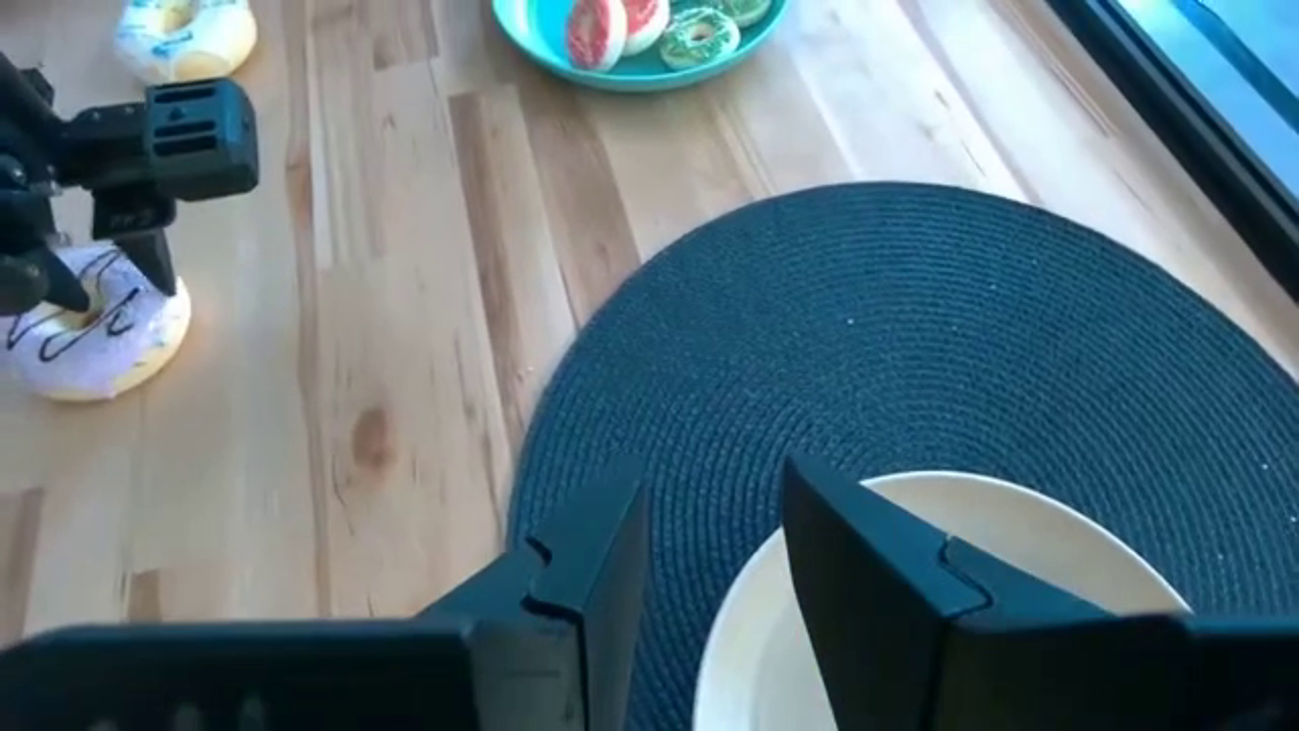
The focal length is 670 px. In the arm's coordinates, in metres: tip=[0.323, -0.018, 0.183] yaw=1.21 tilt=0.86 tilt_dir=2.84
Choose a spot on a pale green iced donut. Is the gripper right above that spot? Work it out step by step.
Pale green iced donut: pixel (701, 39)
Going straight down, the gripper lands at: (722, 617)
Error right in the picture: about 0.002 m
Error up in the picture: about 0.343 m
Picture right, in the arm's axes = (cos(yaw), sin(yaw)) = (cos(1.21), sin(1.21)) = (0.353, 0.936)
Picture up, in the arm's axes = (-sin(yaw), cos(yaw)) = (-0.936, 0.353)
Move = error right * picture right + error up * picture up = 0.002 * (0.353, 0.936) + 0.343 * (-0.936, 0.353) = (-0.320, 0.123) m
New position = tip + move = (0.323, -0.018) + (-0.320, 0.123) = (0.003, 0.105) m
Distance to move = sqrt((-0.320)^2 + 0.123^2) = 0.343 m
Lined up (within 0.02 m)? 0.343 >= 0.02, so no
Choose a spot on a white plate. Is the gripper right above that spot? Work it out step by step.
White plate: pixel (760, 693)
Going straight down, the gripper lands at: (722, 617)
Error right in the picture: about 0.013 m
Error up in the picture: about -0.024 m
Picture right, in the arm's axes = (cos(yaw), sin(yaw)) = (cos(1.21), sin(1.21)) = (0.353, 0.936)
Picture up, in the arm's axes = (-sin(yaw), cos(yaw)) = (-0.936, 0.353)
Move = error right * picture right + error up * picture up = 0.013 * (0.353, 0.936) + (-0.024) * (-0.936, 0.353) = (0.027, 0.004) m
New position = tip + move = (0.323, -0.018) + (0.027, 0.004) = (0.350, -0.014) m
Distance to move = sqrt(0.027^2 + 0.004^2) = 0.027 m
Lined up (within 0.02 m)? 0.027 >= 0.02, so no
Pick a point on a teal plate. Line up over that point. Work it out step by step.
Teal plate: pixel (616, 80)
Going straight down, the gripper lands at: (722, 617)
Error right in the picture: about -0.050 m
Error up in the picture: about 0.304 m
Picture right, in the arm's axes = (cos(yaw), sin(yaw)) = (cos(1.21), sin(1.21)) = (0.353, 0.936)
Picture up, in the arm's axes = (-sin(yaw), cos(yaw)) = (-0.936, 0.353)
Move = error right * picture right + error up * picture up = -0.050 * (0.353, 0.936) + 0.304 * (-0.936, 0.353) = (-0.302, 0.061) m
New position = tip + move = (0.323, -0.018) + (-0.302, 0.061) = (0.021, 0.043) m
Distance to move = sqrt((-0.302)^2 + 0.061^2) = 0.308 m
Lined up already (within 0.02 m)? 0.308 >= 0.02, so no
